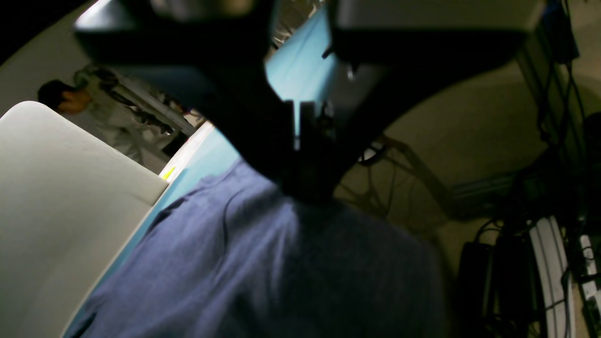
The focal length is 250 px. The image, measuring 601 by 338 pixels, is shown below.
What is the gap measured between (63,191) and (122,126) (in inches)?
47.83

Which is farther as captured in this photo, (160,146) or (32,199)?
(160,146)

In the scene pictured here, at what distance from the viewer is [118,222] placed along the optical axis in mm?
761

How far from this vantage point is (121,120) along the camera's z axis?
171.0cm

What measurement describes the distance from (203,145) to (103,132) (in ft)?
4.133

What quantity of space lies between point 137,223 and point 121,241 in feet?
0.211

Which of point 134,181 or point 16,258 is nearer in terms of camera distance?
point 16,258

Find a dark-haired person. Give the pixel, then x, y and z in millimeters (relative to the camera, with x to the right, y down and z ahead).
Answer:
[71,99], at (-1444, -440, 1583)

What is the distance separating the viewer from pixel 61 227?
2.196 ft

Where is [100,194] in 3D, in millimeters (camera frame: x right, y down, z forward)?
(-593, 74, 751)

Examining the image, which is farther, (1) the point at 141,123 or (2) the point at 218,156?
(1) the point at 141,123

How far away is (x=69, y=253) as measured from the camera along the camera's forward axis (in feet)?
2.185

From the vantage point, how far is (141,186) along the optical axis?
2.734 ft

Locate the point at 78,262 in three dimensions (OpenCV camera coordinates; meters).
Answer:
(-0.596, 0.250, 0.674)

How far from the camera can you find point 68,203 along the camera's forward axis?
69.3 centimetres

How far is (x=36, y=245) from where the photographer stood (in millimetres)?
621

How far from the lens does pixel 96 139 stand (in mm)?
781

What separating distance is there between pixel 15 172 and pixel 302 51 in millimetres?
791
